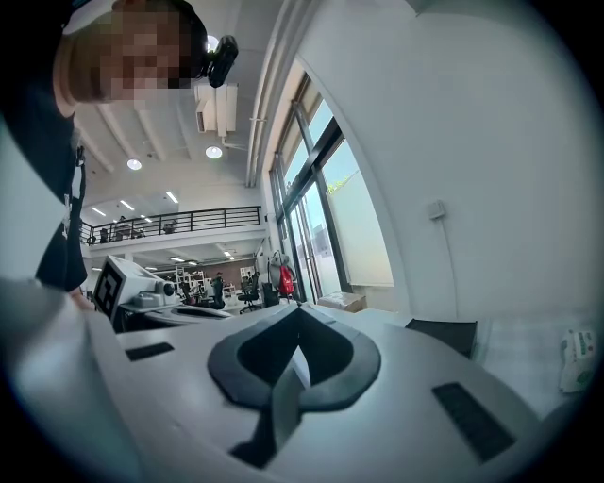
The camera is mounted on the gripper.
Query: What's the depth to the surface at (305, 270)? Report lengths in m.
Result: 3.04 m
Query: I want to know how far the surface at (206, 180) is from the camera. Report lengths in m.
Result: 4.82 m
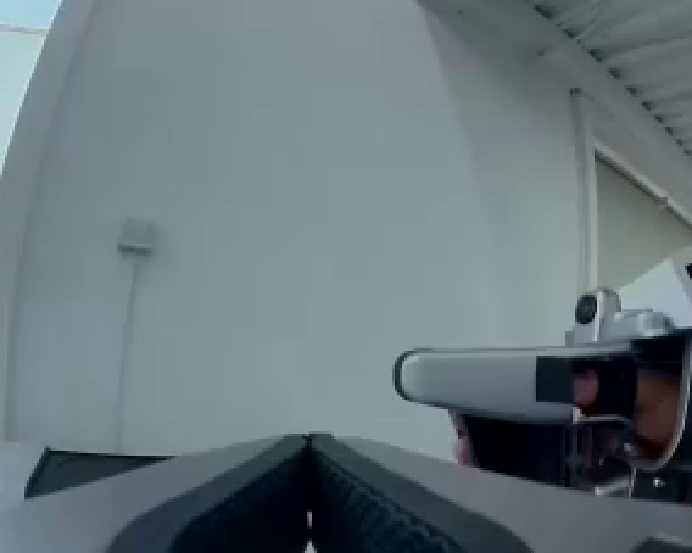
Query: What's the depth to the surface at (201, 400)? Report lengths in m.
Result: 0.92 m
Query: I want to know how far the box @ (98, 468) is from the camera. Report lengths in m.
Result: 0.48 m
